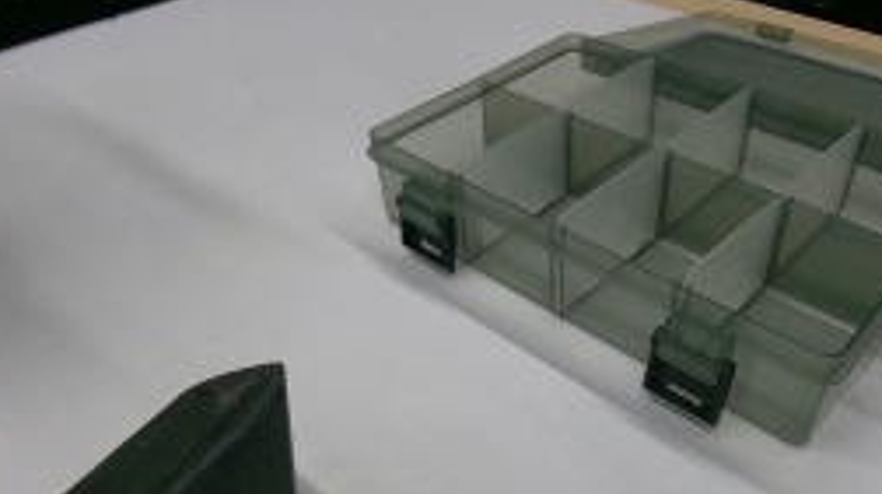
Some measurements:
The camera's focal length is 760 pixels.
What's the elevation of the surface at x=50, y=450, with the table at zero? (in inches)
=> about 0.0 inches
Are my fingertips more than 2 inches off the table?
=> yes
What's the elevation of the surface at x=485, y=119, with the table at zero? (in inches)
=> about 1.0 inches
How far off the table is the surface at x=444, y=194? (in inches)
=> about 1.3 inches
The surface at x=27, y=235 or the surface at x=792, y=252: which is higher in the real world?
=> the surface at x=792, y=252
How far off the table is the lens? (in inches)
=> about 7.4 inches
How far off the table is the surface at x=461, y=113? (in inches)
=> about 1.2 inches
